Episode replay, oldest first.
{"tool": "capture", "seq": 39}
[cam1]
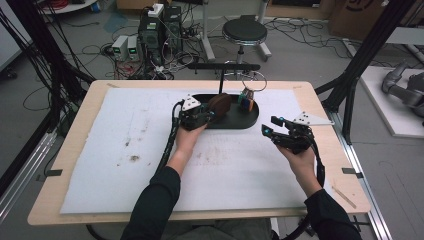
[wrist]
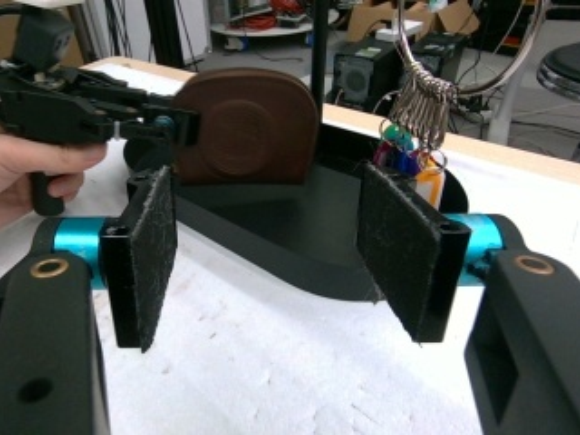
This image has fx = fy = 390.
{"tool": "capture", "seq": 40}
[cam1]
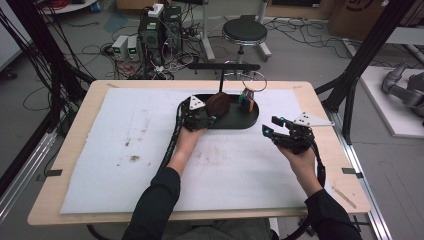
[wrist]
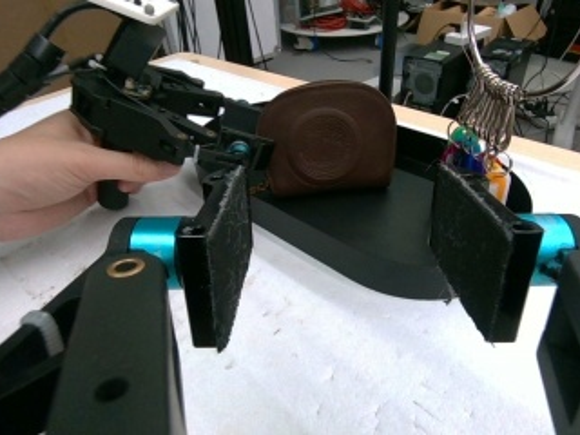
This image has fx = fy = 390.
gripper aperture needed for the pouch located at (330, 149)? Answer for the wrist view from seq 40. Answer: Close to 0.092 meters.
